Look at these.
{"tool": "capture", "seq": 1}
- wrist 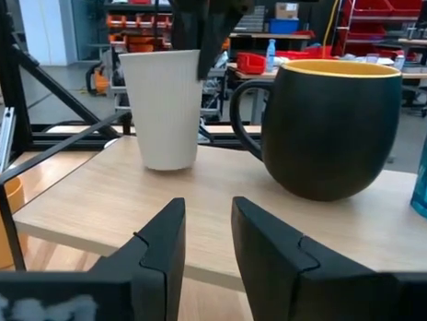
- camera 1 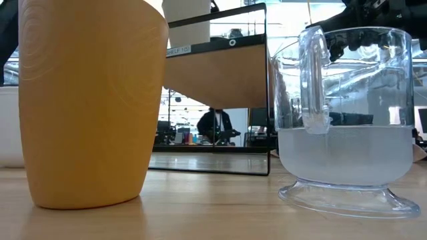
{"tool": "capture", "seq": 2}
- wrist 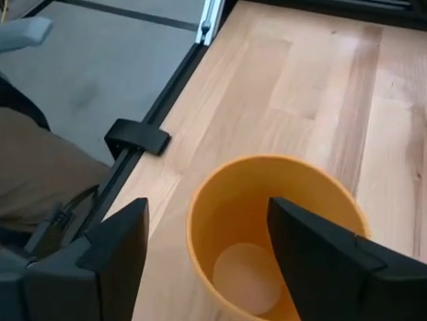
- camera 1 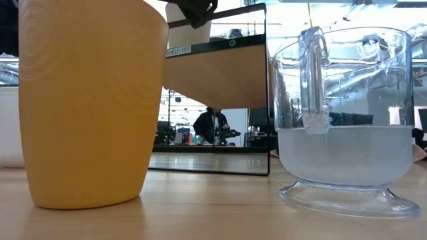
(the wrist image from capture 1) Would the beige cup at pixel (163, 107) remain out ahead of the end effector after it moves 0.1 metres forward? Yes.
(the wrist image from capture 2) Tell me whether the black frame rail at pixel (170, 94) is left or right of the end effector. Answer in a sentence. Relative to the gripper, the black frame rail at pixel (170, 94) is on the left.
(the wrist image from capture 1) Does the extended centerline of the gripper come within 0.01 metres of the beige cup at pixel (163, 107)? No.
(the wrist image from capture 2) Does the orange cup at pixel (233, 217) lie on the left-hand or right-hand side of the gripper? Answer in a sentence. To grasp the orange cup at pixel (233, 217), the jaws have to slide right.
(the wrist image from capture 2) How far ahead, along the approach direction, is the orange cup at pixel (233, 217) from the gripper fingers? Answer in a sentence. The orange cup at pixel (233, 217) lies ahead of the gripper tips, along the gripper axis, by 0.070 metres.
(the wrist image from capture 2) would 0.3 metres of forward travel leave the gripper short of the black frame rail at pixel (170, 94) No.
